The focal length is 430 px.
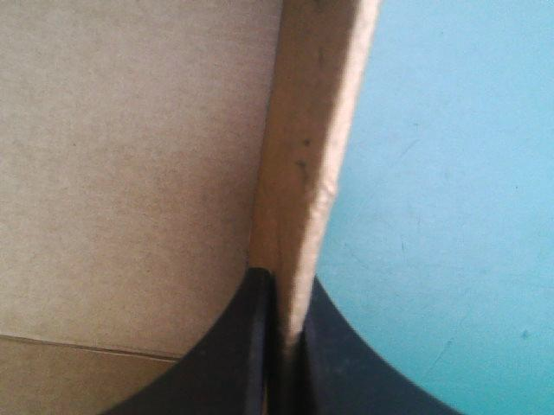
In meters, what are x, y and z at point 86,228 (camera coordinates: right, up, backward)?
(-0.080, -0.017, -0.181)

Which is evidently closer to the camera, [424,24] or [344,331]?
[344,331]

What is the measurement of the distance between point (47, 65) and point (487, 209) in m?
0.201

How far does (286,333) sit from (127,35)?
14.1 cm

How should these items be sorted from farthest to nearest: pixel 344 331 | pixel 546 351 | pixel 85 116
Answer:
pixel 546 351, pixel 85 116, pixel 344 331

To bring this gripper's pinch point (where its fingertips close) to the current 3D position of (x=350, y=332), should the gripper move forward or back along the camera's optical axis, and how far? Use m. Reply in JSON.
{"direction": "back", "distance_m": 0.036}

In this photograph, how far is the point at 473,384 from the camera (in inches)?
8.34

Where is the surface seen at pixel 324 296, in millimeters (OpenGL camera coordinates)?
(11, -26, -101)

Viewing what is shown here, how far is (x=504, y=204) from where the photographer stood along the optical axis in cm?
19.7

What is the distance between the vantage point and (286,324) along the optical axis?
93 mm

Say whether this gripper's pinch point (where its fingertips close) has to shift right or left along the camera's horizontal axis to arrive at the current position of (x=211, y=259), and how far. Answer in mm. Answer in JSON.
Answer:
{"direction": "left", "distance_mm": 29}

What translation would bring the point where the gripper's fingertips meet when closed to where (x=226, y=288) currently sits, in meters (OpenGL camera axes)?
(-0.023, -0.012, -0.065)

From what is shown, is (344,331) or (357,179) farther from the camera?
(357,179)

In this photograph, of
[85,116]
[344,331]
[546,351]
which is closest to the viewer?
[344,331]

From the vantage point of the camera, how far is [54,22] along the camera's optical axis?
175mm

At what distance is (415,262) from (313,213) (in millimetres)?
134

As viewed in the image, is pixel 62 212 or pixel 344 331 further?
pixel 62 212

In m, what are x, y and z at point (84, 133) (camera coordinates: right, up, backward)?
(-0.079, 0.022, -0.178)

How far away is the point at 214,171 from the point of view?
179 mm

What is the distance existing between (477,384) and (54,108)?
23.3 centimetres

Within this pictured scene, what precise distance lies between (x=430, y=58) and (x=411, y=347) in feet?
0.441

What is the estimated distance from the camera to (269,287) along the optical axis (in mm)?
106

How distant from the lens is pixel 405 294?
0.203m

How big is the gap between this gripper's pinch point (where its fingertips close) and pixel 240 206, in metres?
0.066

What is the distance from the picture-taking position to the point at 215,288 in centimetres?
18.7

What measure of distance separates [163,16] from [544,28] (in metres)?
0.160

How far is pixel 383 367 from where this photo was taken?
74 mm
